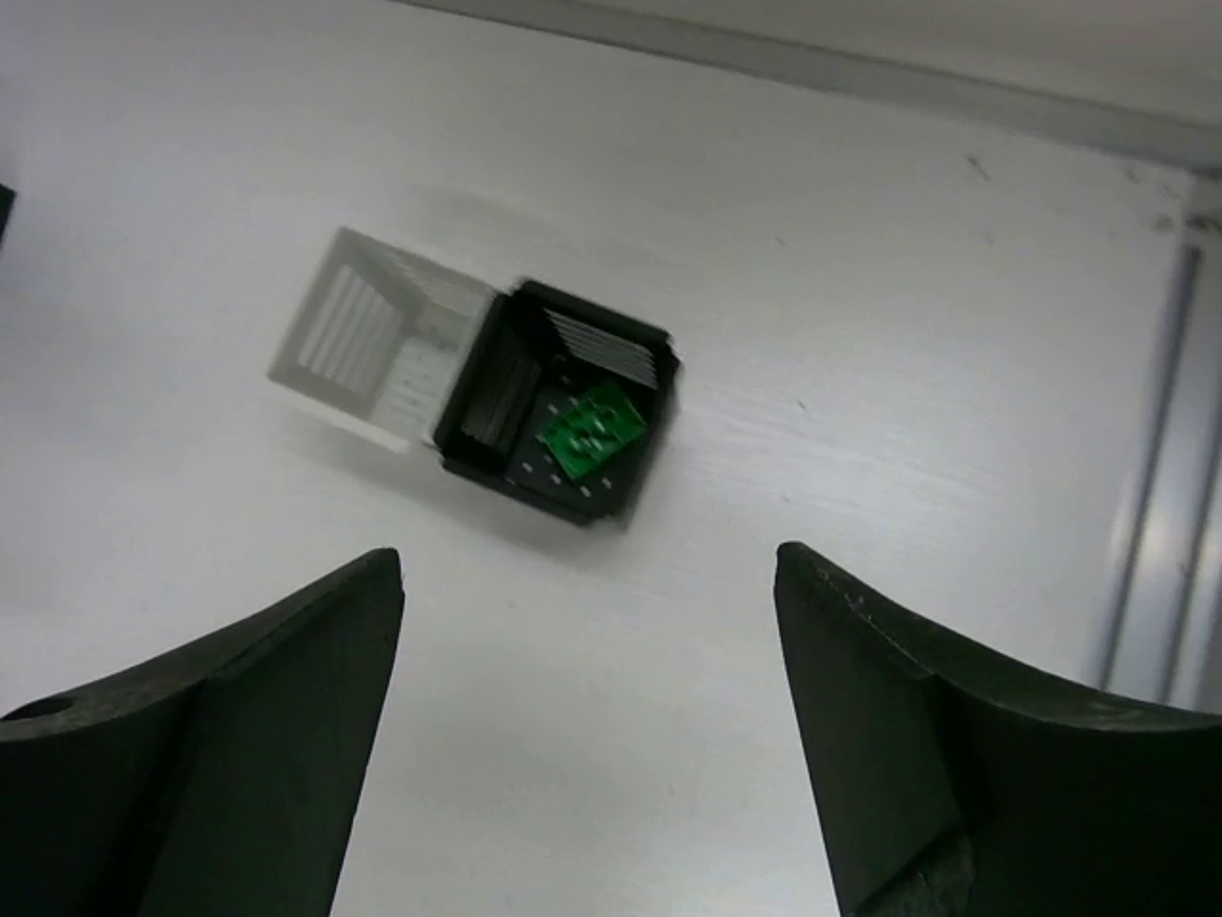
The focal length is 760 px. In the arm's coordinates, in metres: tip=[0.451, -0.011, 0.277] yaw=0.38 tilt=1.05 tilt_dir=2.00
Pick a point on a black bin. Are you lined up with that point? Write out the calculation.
Black bin: pixel (548, 344)
Where the gripper would land if it went straight down: (648, 585)
Offset right in the picture ≈ -0.045 m
Offset up in the picture ≈ 0.118 m
Picture right, in the arm's axes = (cos(yaw), sin(yaw)) = (cos(0.38), sin(0.38)) = (0.929, 0.371)
Picture up, in the arm's axes = (-sin(yaw), cos(yaw)) = (-0.371, 0.929)
Move = offset right × picture right + offset up × picture up = -0.045 × (0.929, 0.371) + 0.118 × (-0.371, 0.929) = (-0.086, 0.093) m
Target = tip + move = (0.451, -0.011) + (-0.086, 0.093) = (0.365, 0.082) m
Length of the move = √((-0.086)² + 0.093²) = 0.127 m
Lined up (within 0.02 m)? 0.127 ≥ 0.02, so no
